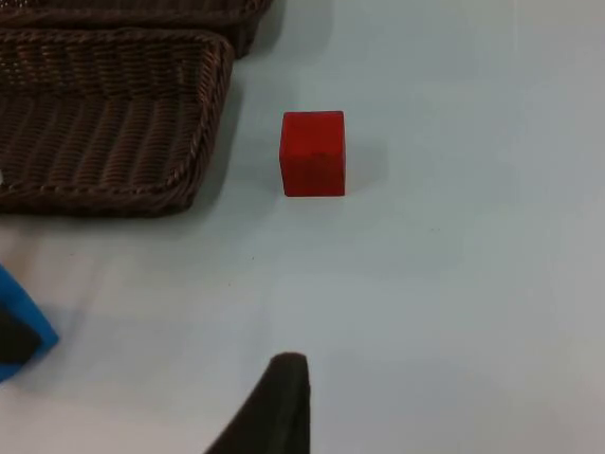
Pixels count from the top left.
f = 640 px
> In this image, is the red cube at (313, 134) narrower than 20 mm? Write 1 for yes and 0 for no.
0
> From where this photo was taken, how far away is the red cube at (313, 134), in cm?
49.4 cm.
